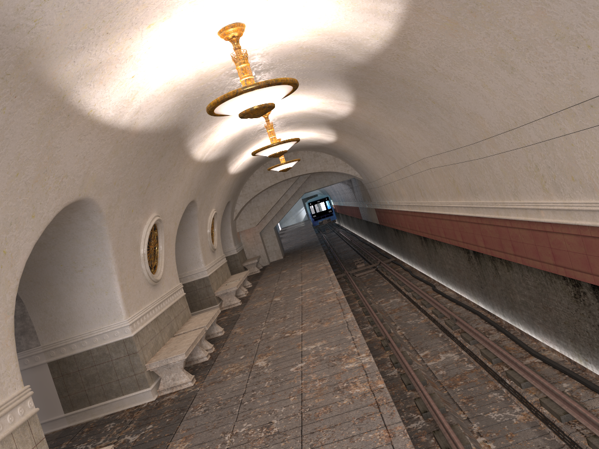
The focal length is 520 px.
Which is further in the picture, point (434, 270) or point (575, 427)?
point (434, 270)

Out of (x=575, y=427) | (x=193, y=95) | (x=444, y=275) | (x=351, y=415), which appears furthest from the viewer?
(x=444, y=275)

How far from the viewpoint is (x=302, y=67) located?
24.6 ft

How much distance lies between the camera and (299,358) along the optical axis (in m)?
7.25

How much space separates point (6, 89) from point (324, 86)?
578cm

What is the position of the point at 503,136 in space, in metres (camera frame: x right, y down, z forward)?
(2.46, -1.06, 6.23)

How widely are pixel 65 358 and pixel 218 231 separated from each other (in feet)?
29.8

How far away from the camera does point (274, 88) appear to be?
5130 millimetres

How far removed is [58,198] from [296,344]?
4.22 metres

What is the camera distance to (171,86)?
6120 millimetres

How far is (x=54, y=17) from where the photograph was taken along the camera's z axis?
11.6ft

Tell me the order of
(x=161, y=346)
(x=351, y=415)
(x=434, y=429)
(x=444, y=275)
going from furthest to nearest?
1. (x=444, y=275)
2. (x=161, y=346)
3. (x=434, y=429)
4. (x=351, y=415)

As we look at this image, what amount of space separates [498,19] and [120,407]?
681cm

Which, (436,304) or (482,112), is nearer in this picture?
(482,112)

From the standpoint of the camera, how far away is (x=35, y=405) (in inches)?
293

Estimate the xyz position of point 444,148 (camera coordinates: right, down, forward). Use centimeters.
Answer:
(240, -125, 858)

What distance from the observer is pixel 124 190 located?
7.14m

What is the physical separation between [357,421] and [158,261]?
224 inches

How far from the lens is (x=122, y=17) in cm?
410

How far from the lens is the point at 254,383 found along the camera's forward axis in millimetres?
6754

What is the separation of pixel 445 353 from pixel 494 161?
11.9 ft

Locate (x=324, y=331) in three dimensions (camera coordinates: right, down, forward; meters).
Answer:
(0.40, 1.70, 8.27)

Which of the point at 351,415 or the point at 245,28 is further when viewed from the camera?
the point at 245,28
